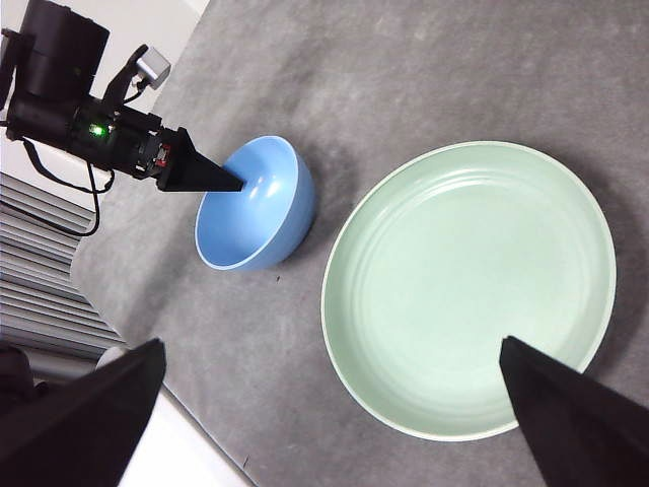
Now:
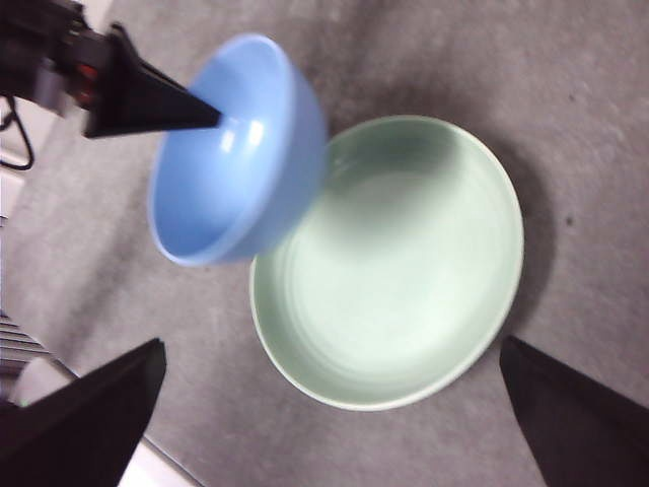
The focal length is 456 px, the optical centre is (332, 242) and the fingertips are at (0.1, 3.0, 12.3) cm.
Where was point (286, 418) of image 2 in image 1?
[348, 436]
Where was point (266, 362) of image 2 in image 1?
[331, 376]
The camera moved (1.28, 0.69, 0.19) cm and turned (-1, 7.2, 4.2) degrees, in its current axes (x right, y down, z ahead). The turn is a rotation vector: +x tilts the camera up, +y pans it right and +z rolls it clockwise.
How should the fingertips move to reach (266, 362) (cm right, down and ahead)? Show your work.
Match in image 1: (331, 376)
Lens distortion: small
Without the rotation = (331, 376) rotated by (1, -7.2, -4.2) degrees = (283, 370)
Parallax in x = 283 − 266 = 17 px
Pixels from centre = 283 − 332 = -49 px
Depth = (focal length × move right − pixels from centre × move ahead) / parallax = (456 × 1.28 − (-49) × 0.19) / 17 = (583.68 − (-9.31)) / 17 = 592.99 / 17 = 34.9 cm
Right of the camera = (x − centre x) × depth / focal length = (266 − 332) × 34.9 / 456 = -5.1 cm
Down from the camera = (y − centre y) × depth / focal length = (362 − 242) × 34.9 / 456 = 9.2 cm
From the fingertips = (right, down, depth) − fingertips = (-5.1, 9.2, 34.9) − (0.1, 3.0, 12.3) = (-5.2, 6.2, 22.6) cm
If I closed now, would that point be between the fingertips? no
